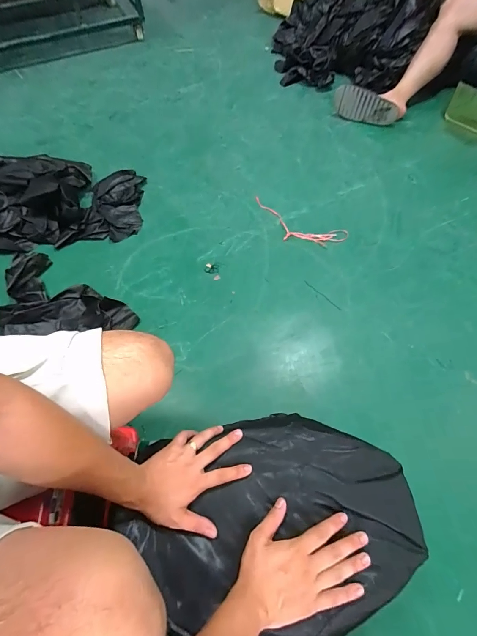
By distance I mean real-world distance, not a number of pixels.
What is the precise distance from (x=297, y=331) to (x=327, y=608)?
1.995 ft

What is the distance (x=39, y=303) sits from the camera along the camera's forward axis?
0.94 m

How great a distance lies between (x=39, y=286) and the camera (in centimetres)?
99.2

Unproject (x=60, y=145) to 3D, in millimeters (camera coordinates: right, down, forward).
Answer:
(-808, -784, 1458)

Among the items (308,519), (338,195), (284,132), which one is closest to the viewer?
(308,519)

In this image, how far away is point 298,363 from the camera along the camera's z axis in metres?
0.88

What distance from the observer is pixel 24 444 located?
0.31 m

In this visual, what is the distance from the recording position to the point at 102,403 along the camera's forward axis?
0.43 meters

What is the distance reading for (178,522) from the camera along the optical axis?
0.47 metres

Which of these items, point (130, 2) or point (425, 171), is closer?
point (425, 171)

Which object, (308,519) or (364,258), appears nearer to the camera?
(308,519)

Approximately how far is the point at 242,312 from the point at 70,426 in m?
0.66

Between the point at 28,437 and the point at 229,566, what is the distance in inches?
13.21

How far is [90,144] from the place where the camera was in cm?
143.7

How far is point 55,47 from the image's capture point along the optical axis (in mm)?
1730

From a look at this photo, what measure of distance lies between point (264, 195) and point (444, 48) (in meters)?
0.97

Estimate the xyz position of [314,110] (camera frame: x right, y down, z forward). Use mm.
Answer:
(339, -920, 1424)

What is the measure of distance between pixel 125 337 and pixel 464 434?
79.3cm

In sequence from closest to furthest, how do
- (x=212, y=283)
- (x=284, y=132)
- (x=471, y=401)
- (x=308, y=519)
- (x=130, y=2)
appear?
(x=308, y=519), (x=471, y=401), (x=212, y=283), (x=284, y=132), (x=130, y=2)

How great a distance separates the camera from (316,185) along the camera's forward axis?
1.22 meters

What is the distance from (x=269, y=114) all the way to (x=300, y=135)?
0.24 metres

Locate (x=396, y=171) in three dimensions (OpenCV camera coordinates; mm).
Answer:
(596, -554, 1210)

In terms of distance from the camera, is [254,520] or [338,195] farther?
[338,195]
